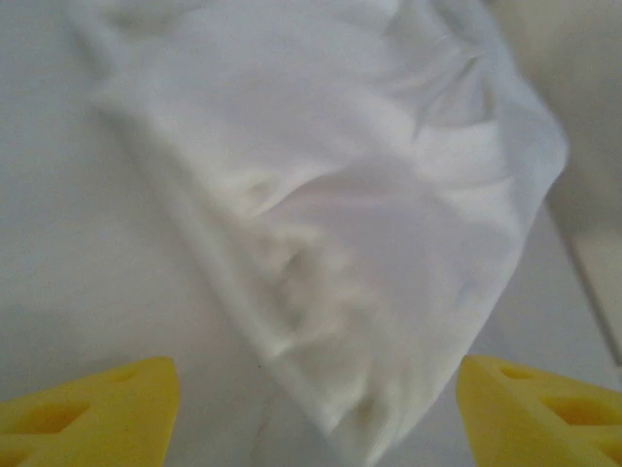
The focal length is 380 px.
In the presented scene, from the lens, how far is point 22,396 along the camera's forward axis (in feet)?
0.289

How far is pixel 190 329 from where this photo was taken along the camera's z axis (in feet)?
0.375

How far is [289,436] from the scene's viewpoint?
125 mm

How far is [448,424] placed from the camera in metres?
0.173

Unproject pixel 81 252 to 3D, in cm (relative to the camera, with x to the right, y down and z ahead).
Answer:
(-6.2, 0.5, 10.2)

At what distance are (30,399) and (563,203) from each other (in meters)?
0.403

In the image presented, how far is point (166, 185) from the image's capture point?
0.120 meters

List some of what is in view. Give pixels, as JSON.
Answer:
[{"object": "t-shirt", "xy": [340, 215]}]

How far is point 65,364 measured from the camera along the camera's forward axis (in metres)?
0.094

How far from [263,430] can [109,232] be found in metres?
0.077

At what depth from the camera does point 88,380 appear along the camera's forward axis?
0.078m

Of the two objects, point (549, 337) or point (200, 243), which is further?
point (549, 337)

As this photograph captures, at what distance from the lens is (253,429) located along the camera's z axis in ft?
0.389

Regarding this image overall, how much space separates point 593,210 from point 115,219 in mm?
382

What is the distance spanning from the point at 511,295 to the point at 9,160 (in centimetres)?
25.0

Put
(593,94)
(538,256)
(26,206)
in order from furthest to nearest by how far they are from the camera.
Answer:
(593,94) > (538,256) > (26,206)

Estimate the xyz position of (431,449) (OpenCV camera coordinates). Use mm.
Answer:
(51, 93, 163)

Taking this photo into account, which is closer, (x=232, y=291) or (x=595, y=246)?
(x=232, y=291)
